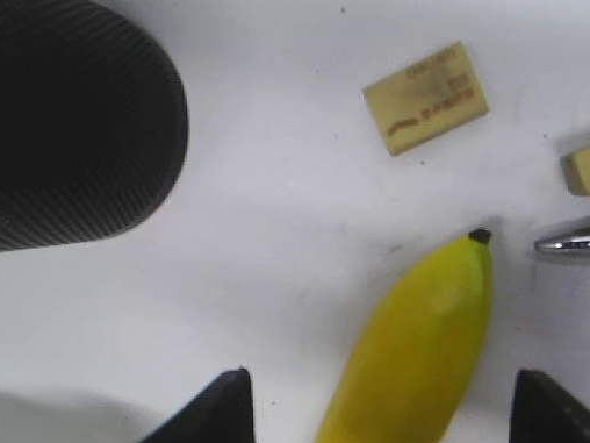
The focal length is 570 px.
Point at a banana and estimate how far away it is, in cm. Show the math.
Location: (418, 348)
Edge pixels: (340, 380), (449, 424)
Apparent size = sqrt((449 - 340)^2 + (424 - 380)^2) = 118 px
True size: about 3.6 cm
Distance = focal length * true size / apparent size = 570 * 3.6 / 118 = 17.4 cm
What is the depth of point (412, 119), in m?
0.166
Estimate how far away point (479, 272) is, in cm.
16.0
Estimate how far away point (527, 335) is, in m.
0.179
